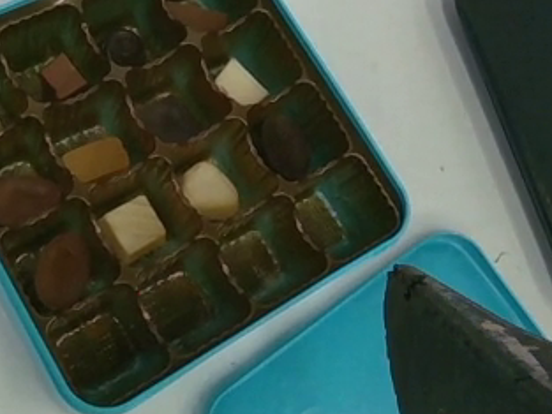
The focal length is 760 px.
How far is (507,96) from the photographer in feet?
1.556

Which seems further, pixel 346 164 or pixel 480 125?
pixel 480 125

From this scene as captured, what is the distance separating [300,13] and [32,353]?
0.795 ft

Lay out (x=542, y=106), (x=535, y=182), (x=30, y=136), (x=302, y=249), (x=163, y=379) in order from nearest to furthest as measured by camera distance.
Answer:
(x=163, y=379) → (x=30, y=136) → (x=302, y=249) → (x=535, y=182) → (x=542, y=106)

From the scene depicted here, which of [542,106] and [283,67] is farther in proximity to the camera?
[542,106]

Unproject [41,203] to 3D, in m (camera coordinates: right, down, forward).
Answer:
(-0.108, -0.002, 0.339)

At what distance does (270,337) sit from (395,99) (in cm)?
16.0

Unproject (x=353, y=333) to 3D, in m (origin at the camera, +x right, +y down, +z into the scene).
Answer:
(0.038, 0.065, 0.400)

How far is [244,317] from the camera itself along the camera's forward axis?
1.103ft

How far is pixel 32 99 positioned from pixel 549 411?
294mm

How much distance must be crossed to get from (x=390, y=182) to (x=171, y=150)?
102mm

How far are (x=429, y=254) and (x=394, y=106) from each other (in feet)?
0.287

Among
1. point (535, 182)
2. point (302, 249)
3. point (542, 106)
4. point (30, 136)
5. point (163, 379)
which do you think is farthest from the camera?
point (542, 106)

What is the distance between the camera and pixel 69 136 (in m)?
0.359

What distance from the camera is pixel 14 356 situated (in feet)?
1.125

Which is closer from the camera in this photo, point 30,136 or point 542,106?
point 30,136

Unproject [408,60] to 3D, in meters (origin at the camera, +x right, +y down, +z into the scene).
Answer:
(0.076, -0.087, 0.460)

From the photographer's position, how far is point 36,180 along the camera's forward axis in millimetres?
340

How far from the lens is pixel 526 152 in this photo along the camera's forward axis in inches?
17.46

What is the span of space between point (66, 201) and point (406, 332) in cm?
23.6

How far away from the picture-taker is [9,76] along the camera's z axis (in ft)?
1.114

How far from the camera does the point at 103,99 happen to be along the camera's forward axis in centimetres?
35.1

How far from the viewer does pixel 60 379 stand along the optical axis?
295mm
